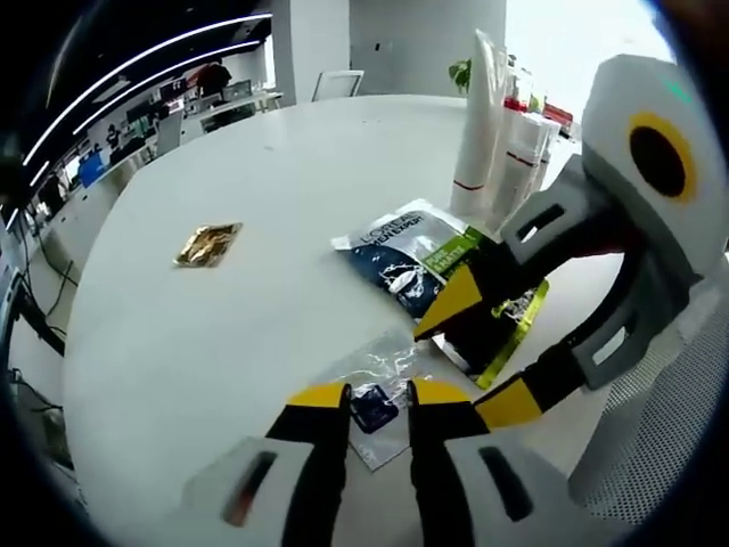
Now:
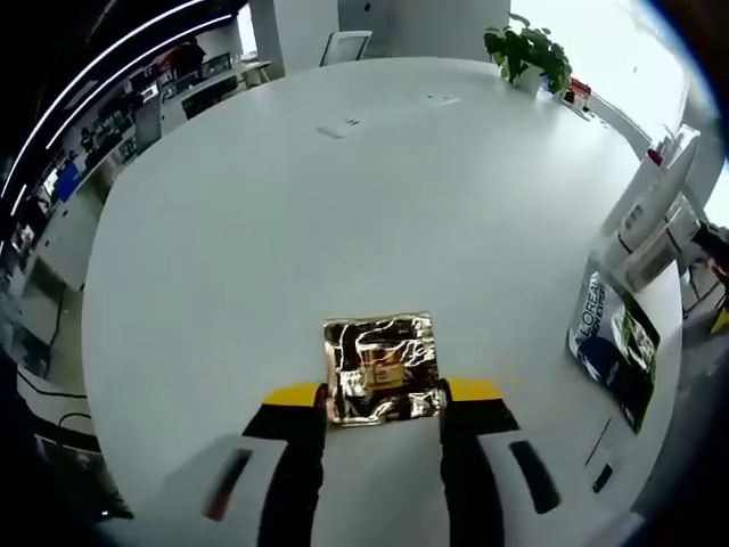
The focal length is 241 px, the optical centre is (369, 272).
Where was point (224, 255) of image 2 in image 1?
[182, 206]
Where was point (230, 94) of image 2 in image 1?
[247, 119]
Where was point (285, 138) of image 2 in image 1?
[243, 152]
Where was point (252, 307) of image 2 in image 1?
[181, 224]
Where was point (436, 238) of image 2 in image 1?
[279, 193]
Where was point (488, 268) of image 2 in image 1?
[299, 204]
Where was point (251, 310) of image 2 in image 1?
[180, 225]
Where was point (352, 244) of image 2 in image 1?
[236, 198]
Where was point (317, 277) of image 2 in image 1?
[212, 211]
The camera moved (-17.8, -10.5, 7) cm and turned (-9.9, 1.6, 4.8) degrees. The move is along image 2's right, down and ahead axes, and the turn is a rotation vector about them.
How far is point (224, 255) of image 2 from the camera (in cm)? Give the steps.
Same point in image 1: (182, 206)
Lens distortion: too large to triangulate
Depth by eye ≈ 17.5 cm
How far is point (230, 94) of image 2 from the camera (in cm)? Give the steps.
Same point in image 1: (247, 119)
Lens distortion: too large to triangulate
Depth by eye ≈ 192.0 cm
